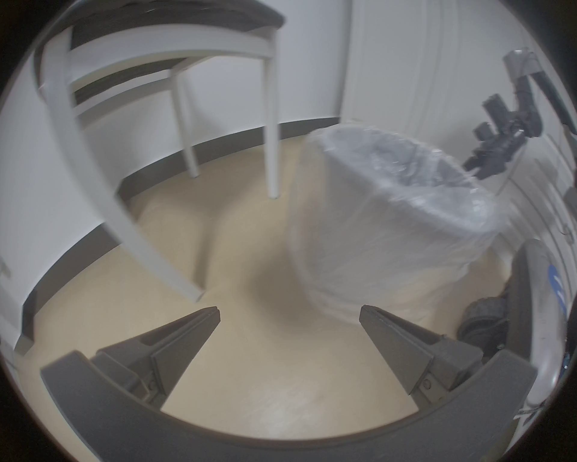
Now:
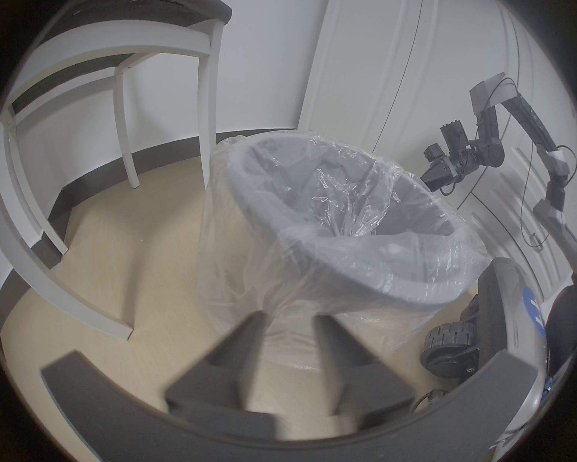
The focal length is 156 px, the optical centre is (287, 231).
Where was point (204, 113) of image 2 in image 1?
[271, 108]
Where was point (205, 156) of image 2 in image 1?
[271, 143]
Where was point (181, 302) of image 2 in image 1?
[251, 267]
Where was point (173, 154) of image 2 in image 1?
[227, 147]
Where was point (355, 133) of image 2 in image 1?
[397, 121]
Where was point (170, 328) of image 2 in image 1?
[242, 288]
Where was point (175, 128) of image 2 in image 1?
[228, 124]
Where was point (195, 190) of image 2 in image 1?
[253, 177]
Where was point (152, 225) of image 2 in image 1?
[218, 206]
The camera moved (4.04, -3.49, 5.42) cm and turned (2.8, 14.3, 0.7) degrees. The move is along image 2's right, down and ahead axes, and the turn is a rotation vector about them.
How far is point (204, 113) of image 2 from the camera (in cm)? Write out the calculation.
Match in image 1: (271, 108)
Lens distortion: too large to triangulate
Estimated depth ≈ 21.3 cm
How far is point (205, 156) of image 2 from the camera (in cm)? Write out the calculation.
Match in image 1: (271, 143)
Lens distortion: too large to triangulate
Estimated depth ≈ 27.4 cm
